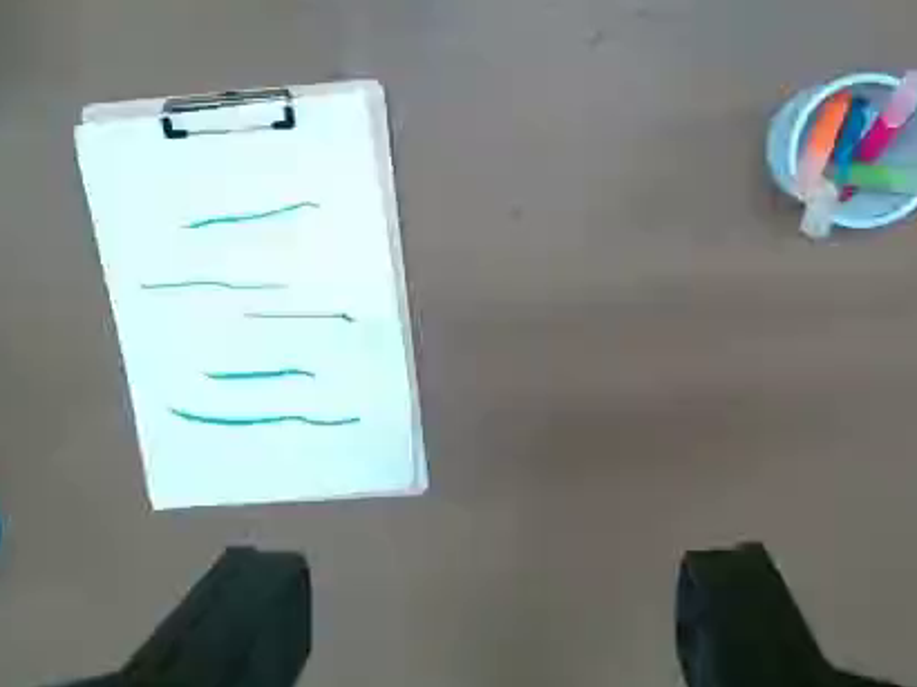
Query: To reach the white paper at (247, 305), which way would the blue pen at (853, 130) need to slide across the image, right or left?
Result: Left
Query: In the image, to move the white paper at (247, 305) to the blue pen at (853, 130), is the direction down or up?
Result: Up
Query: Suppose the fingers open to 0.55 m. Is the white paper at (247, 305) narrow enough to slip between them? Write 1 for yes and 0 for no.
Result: 1
